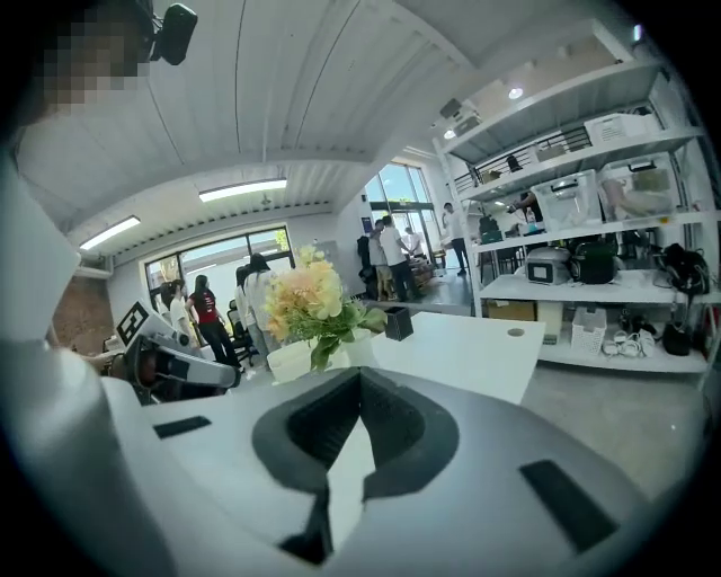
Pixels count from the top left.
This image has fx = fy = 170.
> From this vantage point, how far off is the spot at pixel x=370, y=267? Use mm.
3873 millimetres
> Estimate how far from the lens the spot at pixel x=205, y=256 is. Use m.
2.951 metres
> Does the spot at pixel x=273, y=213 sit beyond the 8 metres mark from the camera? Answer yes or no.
no
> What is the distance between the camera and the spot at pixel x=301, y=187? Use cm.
290.3 centimetres
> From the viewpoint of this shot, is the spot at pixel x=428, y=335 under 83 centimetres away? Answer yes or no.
yes
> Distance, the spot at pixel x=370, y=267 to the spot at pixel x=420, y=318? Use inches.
122.6 inches
